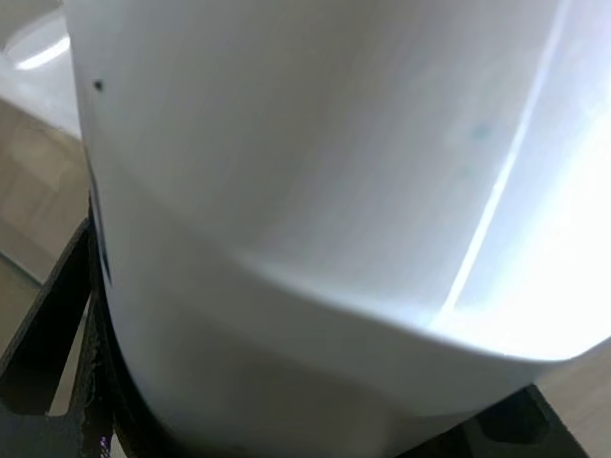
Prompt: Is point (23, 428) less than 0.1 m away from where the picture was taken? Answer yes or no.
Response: yes

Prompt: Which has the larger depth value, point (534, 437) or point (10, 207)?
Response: Looks like point (10, 207).

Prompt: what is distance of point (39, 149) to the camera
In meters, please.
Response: It's roughly 0.617 m from the lens.

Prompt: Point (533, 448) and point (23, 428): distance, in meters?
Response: Estimated: 0.061 m.

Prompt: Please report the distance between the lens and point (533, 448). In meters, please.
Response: That's 0.082 m.

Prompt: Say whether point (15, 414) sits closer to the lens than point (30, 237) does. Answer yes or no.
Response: yes

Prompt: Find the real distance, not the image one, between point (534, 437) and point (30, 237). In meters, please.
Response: It's about 0.657 m.

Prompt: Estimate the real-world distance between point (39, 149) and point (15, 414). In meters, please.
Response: My estimate is 0.599 m.

